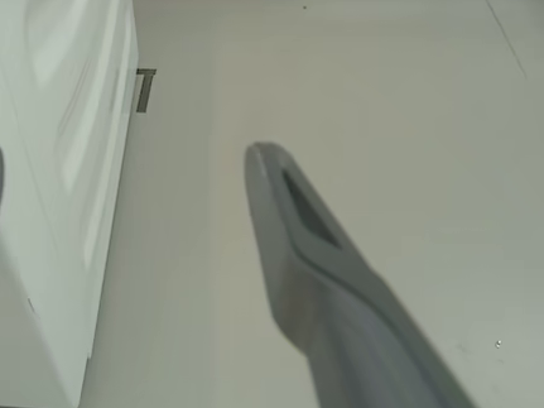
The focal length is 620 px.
Question: What's the straight distance from the spot at pixel 480,310 over to the spot at pixel 159,344? (in centimeters) Number only.
Answer: 24.3

Question: I'd like the distance from the camera to the spot at pixel 294,272. (in centimeters) Number only.
Answer: 9.0

Question: Let me know whether the spot at pixel 465,336 is farther from the camera than 30 cm. Answer yes or no.
Answer: yes

Question: Tell me: the spot at pixel 95,32 or the spot at pixel 303,123, which is nearer the camera?
Answer: spot at pixel 95,32

Question: how far apart the spot at pixel 303,123 and the spot at pixel 95,32
(in centimeters) Number only.
Answer: 26.3

Question: distance from camera to the spot at pixel 75,274? (in centimeters) Number only.
Answer: 39.3

Question: How far away does the spot at pixel 480,310 sit from the point where this was shot? (in centimeters) Number only.
Answer: 53.0

Question: Estimate the distance between the camera and the spot at pixel 159,344. (in centimeters) Number only.
Answer: 48.3

